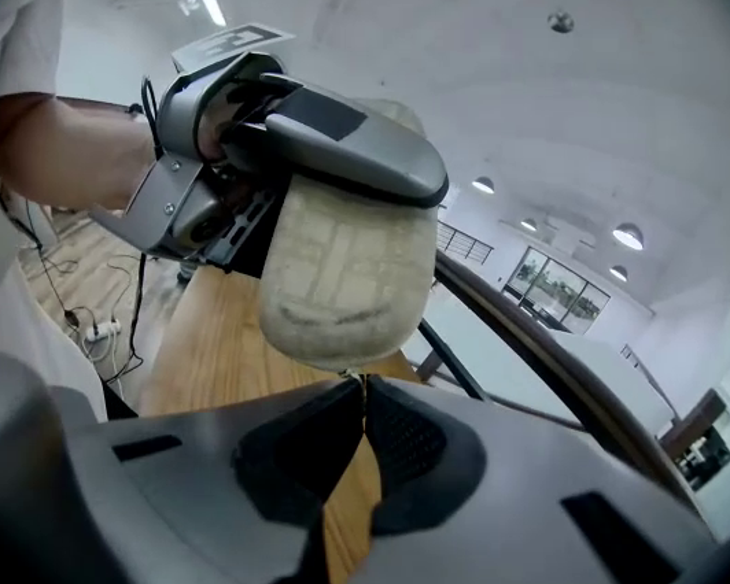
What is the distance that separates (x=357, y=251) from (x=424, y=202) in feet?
0.139

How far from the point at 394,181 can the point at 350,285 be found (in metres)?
0.054

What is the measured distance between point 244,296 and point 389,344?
56.1 centimetres

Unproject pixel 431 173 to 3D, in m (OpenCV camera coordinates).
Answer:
(0.033, -0.058, 0.089)

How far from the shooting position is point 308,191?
0.097 m

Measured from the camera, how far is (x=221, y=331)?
0.418 m

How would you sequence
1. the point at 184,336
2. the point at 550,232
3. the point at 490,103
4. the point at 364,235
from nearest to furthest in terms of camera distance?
the point at 364,235
the point at 184,336
the point at 490,103
the point at 550,232

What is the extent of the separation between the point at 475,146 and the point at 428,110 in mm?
1376

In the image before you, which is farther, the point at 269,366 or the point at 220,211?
the point at 269,366

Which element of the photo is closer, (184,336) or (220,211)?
(220,211)

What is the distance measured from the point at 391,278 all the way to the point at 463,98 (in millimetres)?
4333

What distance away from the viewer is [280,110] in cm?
7.8

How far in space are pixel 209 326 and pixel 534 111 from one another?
13.860ft

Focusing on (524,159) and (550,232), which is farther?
(550,232)

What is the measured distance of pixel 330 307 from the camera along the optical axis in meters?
0.096

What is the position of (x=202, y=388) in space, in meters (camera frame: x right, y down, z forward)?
(-0.287, 0.177, 0.301)

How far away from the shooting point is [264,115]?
3.09 inches

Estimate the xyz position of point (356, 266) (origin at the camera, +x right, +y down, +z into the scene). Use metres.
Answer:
(-0.004, -0.012, 0.098)

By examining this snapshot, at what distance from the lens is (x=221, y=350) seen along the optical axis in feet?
1.249

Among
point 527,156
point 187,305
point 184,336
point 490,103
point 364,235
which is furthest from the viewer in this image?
point 527,156

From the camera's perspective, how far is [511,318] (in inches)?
15.80

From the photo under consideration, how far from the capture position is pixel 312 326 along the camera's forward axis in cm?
9.4

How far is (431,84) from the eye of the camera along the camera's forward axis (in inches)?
96.50
